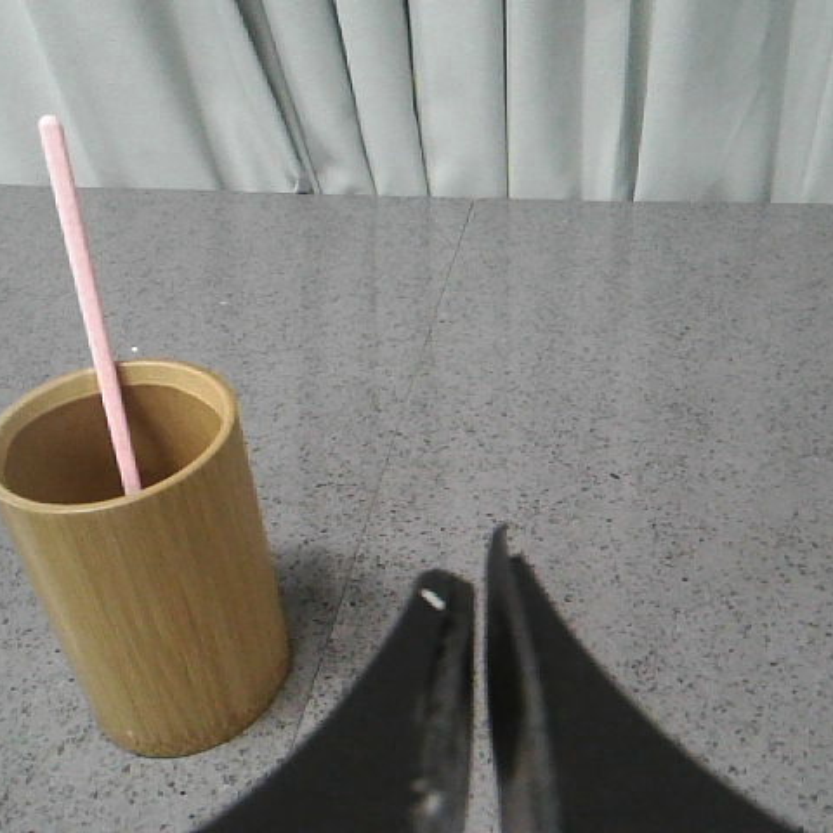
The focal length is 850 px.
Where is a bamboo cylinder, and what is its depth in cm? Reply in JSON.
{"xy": [155, 582], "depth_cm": 27.6}
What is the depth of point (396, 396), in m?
0.516
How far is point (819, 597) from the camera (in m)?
0.380
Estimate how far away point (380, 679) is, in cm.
8.4
